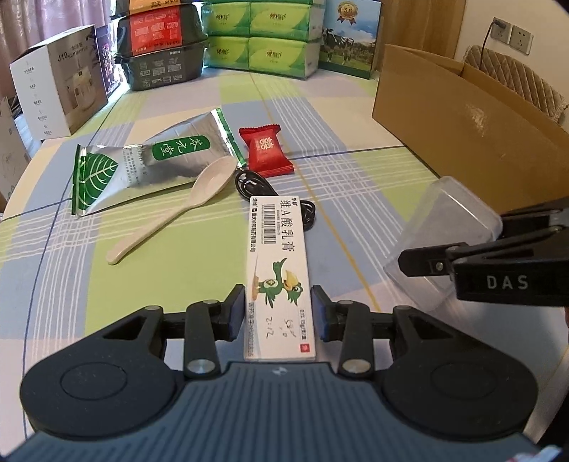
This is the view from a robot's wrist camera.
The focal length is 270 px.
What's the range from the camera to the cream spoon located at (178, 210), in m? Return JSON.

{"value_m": 0.231}

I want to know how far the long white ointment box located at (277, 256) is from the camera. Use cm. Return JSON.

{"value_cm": 15.8}

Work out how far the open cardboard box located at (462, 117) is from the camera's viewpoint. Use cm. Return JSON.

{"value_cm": 22.1}

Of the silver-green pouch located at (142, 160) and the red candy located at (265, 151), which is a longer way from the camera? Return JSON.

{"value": "red candy"}

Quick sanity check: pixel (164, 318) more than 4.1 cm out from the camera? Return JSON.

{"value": true}

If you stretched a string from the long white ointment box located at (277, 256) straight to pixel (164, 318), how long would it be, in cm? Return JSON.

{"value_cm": 8.2}

